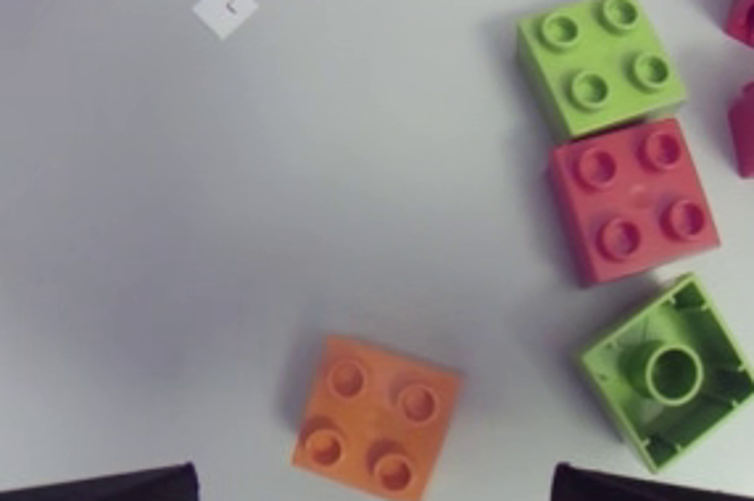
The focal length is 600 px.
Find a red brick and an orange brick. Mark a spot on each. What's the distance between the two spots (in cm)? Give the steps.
Red brick: pixel (634, 196), depth ≈ 12.1 cm
Orange brick: pixel (373, 420), depth ≈ 12.9 cm
Gap across the image ≈ 7.5 cm
Depth gap = 12.9 - 12.1 = 0.8 cm
Straight-line distance = √(gap across the image² + depth gap²) = √(7.5² + 0.8²) = 7.5 cm
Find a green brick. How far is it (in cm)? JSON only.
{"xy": [670, 370], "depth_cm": 12.2}
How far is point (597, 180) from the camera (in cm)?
12.1
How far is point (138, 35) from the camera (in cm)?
16.4
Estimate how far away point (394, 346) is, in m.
0.149
